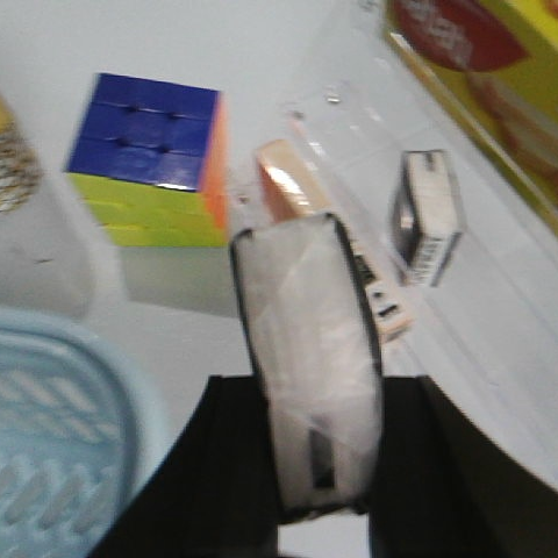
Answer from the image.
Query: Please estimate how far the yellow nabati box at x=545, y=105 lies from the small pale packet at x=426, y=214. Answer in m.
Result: ~0.078 m
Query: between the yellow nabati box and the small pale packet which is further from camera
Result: the small pale packet
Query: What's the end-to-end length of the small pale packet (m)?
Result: ~0.080 m
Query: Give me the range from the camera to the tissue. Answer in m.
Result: ~0.093 m
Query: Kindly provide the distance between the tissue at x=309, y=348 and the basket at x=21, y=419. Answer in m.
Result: ~0.297 m
